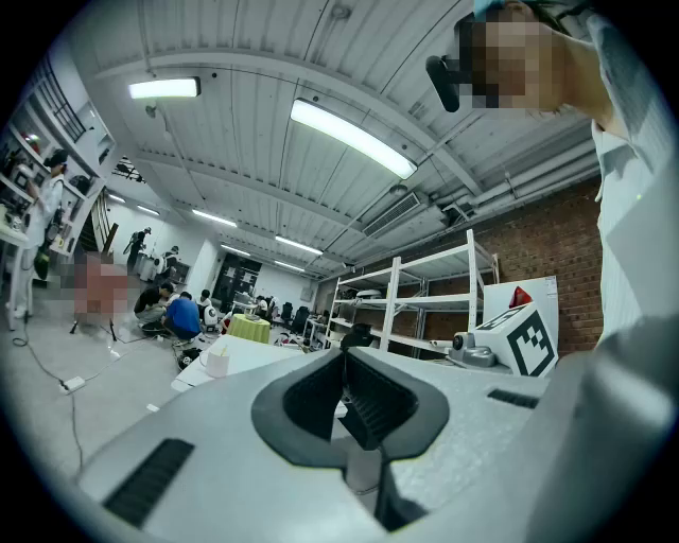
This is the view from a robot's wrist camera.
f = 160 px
Question: Depth estimate for the spot at 412,168, please. A rough figure will do.
Answer: 1.3 m.

Question: Where along the depth axis is the cup @ 216,360, counting from the camera? A rough figure will do.
Answer: 0.5 m.

Question: Which is farther out, the spot at 423,213 or the spot at 256,185?
Answer: The spot at 256,185.

Question: Who's farther from the camera here, the spot at 368,204 or the spot at 446,193?
Answer: The spot at 368,204.

Question: Tell me the distance from the viewpoint to the spot at 294,196. A rough figure will do.
Answer: 2.6 m.

Question: Guess how far the spot at 380,165 is from the lens. A rough figure will do.
Answer: 1.8 m.

